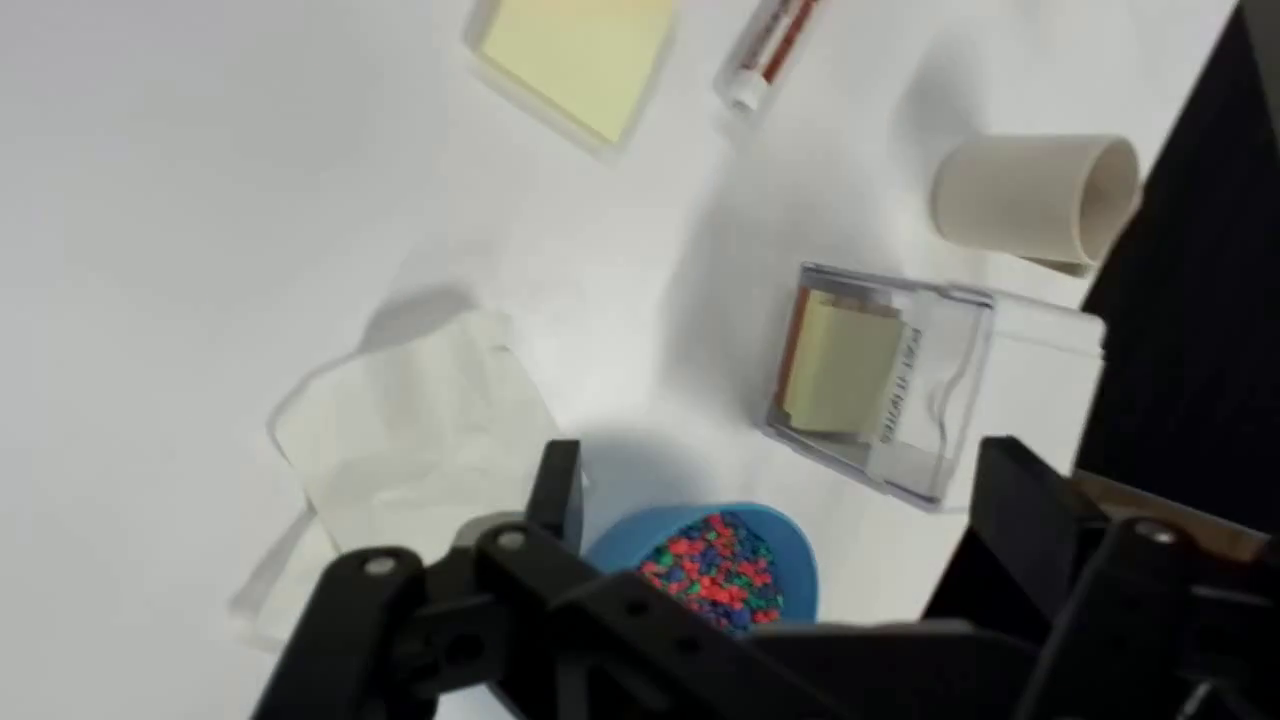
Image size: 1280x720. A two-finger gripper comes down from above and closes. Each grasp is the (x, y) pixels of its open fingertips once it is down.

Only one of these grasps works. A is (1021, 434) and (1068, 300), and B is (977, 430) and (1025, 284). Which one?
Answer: B

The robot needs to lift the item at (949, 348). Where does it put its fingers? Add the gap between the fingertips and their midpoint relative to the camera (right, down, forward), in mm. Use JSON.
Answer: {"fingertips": [[981, 432], [1022, 284]], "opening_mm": 88, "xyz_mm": [205, -4, 423]}

